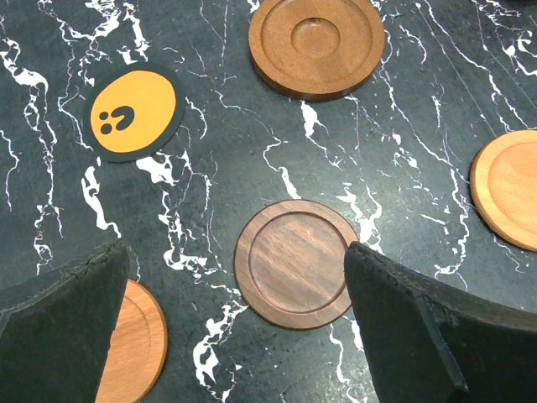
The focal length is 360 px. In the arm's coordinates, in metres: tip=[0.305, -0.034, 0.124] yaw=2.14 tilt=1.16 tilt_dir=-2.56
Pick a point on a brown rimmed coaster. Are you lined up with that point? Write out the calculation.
Brown rimmed coaster: pixel (315, 43)
Spot straight below the gripper: (243, 273)
Error right in the picture: about 0.060 m
Error up in the picture: about 0.185 m
Picture right, in the arm's axes = (cos(yaw), sin(yaw)) = (cos(2.14), sin(2.14)) = (-0.539, 0.842)
Picture up, in the arm's axes = (-sin(yaw), cos(yaw)) = (-0.842, -0.539)
Move = error right * picture right + error up * picture up = 0.060 * (-0.539, 0.842) + 0.185 * (-0.842, -0.539) = (-0.188, -0.049) m
Target = tip + move = (0.305, -0.034) + (-0.188, -0.049) = (0.117, -0.083) m
Distance to move = sqrt((-0.188)^2 + (-0.049)^2) = 0.194 m
Lined up (within 0.02 m)? 0.194 >= 0.02, so no
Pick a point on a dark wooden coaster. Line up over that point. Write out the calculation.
Dark wooden coaster: pixel (294, 263)
Spot straight below the gripper: (243, 273)
Error right in the picture: about 0.035 m
Error up in the picture: about 0.007 m
Picture right, in the arm's axes = (cos(yaw), sin(yaw)) = (cos(2.14), sin(2.14)) = (-0.539, 0.842)
Picture up, in the arm's axes = (-sin(yaw), cos(yaw)) = (-0.842, -0.539)
Move = error right * picture right + error up * picture up = 0.035 * (-0.539, 0.842) + 0.007 * (-0.842, -0.539) = (-0.025, 0.026) m
Target = tip + move = (0.305, -0.034) + (-0.025, 0.026) = (0.280, -0.008) m
Distance to move = sqrt((-0.025)^2 + 0.026^2) = 0.036 m
Lined up before moving (within 0.02 m)? 0.036 >= 0.02, so no
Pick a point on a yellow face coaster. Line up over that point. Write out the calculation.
Yellow face coaster: pixel (135, 113)
Spot straight below the gripper: (243, 273)
Error right in the picture: about -0.086 m
Error up in the picture: about 0.127 m
Picture right, in the arm's axes = (cos(yaw), sin(yaw)) = (cos(2.14), sin(2.14)) = (-0.539, 0.842)
Picture up, in the arm's axes = (-sin(yaw), cos(yaw)) = (-0.842, -0.539)
Move = error right * picture right + error up * picture up = -0.086 * (-0.539, 0.842) + 0.127 * (-0.842, -0.539) = (-0.061, -0.141) m
Target = tip + move = (0.305, -0.034) + (-0.061, -0.141) = (0.244, -0.175) m
Distance to move = sqrt((-0.061)^2 + (-0.141)^2) = 0.154 m
Lined up before moving (within 0.02 m)? 0.154 >= 0.02, so no
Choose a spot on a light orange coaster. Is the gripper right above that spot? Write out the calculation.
Light orange coaster: pixel (139, 343)
Spot straight below the gripper: (243, 273)
Error right in the picture: about -0.069 m
Error up in the picture: about -0.046 m
Picture right, in the arm's axes = (cos(yaw), sin(yaw)) = (cos(2.14), sin(2.14)) = (-0.539, 0.842)
Picture up, in the arm's axes = (-sin(yaw), cos(yaw)) = (-0.842, -0.539)
Move = error right * picture right + error up * picture up = -0.069 * (-0.539, 0.842) + (-0.046) * (-0.842, -0.539) = (0.076, -0.033) m
Target = tip + move = (0.305, -0.034) + (0.076, -0.033) = (0.381, -0.067) m
Distance to move = sqrt(0.076^2 + (-0.033)^2) = 0.083 m
Lined up (within 0.02 m)? 0.083 >= 0.02, so no
